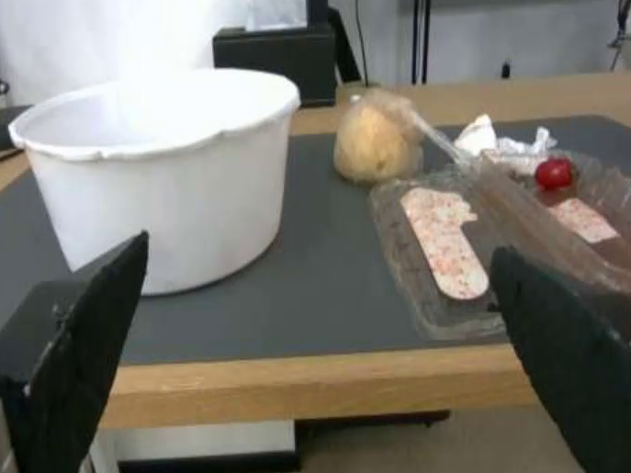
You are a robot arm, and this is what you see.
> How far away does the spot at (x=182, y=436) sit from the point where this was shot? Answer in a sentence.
The distance from the camera to the spot at (x=182, y=436) is 45.2 in.
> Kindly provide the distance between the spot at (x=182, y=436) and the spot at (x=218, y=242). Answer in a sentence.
A straight line from the spot at (x=182, y=436) to the spot at (x=218, y=242) would be 37.9 in long.
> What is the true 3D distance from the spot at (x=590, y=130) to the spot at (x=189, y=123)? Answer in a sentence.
The spot at (x=590, y=130) and the spot at (x=189, y=123) are 19.6 in apart.
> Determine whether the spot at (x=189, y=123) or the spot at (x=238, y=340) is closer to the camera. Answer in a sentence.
In the depth comparison of the spot at (x=189, y=123) and the spot at (x=238, y=340), the closer one is the spot at (x=238, y=340).
